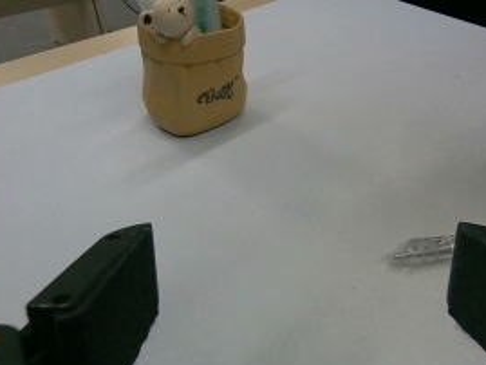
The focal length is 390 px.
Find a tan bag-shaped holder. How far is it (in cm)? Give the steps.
Location: (194, 84)
Opposite edges: (145, 74), (240, 66)
Size in pixels = sqrt((240 - 145)**2 + (74 - 66)**2) = 95 px
Actual size ~ 7.1 cm
Depth = focal length * actual size / size in pixels = 390 * 7.1 / 95 = 29.1 cm
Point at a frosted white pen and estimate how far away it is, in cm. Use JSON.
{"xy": [430, 248], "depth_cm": 23.9}
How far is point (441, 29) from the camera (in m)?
0.497
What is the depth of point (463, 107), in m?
0.365
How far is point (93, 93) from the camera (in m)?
0.355
